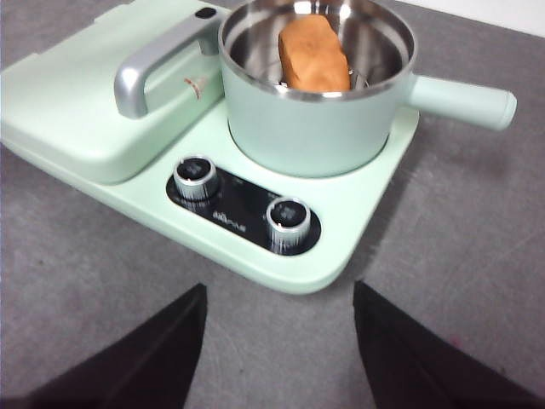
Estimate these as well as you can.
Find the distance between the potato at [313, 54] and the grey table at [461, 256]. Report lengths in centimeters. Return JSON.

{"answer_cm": 22.0}

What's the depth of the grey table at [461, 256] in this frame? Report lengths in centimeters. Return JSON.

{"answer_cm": 34.8}

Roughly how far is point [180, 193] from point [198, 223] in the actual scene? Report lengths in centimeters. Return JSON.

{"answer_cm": 3.0}

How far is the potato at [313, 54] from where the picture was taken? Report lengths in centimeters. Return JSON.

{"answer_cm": 30.9}

